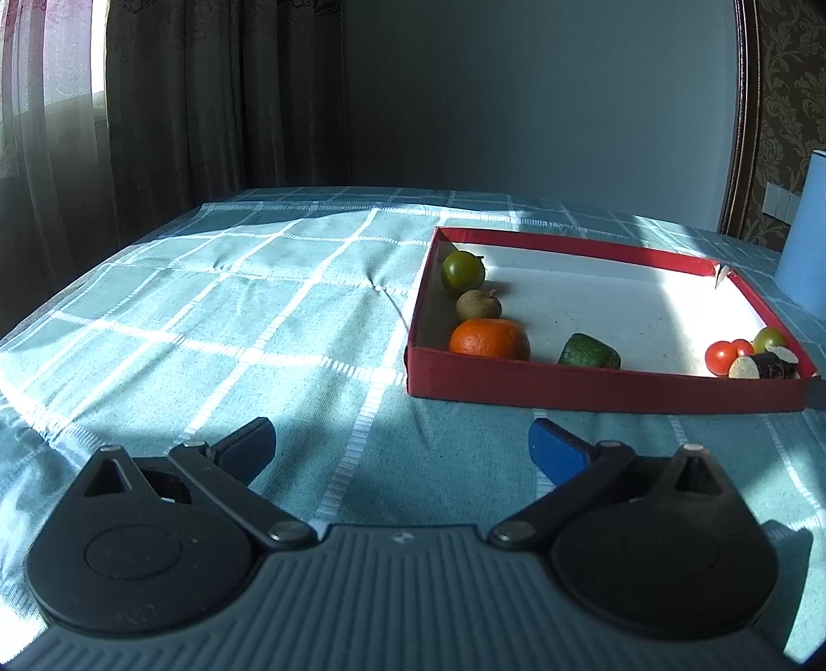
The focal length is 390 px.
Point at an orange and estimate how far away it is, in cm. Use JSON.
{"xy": [494, 338], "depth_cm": 19.3}
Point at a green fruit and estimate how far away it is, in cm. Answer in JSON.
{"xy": [463, 269], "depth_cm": 28.3}
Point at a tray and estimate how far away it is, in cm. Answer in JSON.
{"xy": [655, 306], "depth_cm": 28.6}
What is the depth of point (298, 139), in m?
1.066
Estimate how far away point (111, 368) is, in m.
0.215
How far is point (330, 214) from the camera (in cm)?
47.8
